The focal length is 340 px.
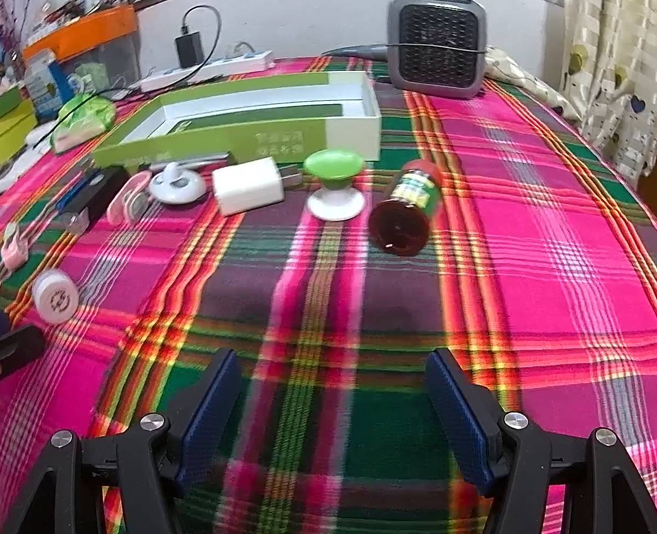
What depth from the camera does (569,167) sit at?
0.767ft

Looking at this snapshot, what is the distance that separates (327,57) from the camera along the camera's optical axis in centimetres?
54.2

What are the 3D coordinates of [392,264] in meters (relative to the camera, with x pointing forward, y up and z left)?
(0.162, 0.001, -0.031)

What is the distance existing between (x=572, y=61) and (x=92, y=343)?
0.796 m

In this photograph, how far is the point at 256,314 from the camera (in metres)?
0.145

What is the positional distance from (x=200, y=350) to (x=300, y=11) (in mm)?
749

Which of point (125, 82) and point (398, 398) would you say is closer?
point (398, 398)

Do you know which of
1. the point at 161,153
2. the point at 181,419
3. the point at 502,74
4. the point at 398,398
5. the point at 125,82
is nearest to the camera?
the point at 181,419

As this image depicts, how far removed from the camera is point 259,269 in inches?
6.48

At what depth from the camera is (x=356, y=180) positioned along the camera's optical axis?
21.6cm

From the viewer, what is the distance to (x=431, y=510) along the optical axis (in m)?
0.084

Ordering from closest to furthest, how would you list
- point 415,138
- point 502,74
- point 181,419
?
point 181,419 < point 415,138 < point 502,74

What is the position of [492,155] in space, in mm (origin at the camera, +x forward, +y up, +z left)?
(241, 91, -134)

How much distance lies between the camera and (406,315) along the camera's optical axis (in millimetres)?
141

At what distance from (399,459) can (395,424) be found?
13 millimetres

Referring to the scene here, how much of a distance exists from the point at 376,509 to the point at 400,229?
0.390ft

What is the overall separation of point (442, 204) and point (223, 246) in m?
0.131

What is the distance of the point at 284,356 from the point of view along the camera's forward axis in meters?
0.130

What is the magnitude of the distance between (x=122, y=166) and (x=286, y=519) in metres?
0.265

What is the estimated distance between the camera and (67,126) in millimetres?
318

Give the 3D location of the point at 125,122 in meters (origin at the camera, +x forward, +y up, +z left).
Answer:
(0.265, 0.143, 0.201)

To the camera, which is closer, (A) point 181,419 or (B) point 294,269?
(A) point 181,419

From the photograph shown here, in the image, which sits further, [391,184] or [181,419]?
[391,184]
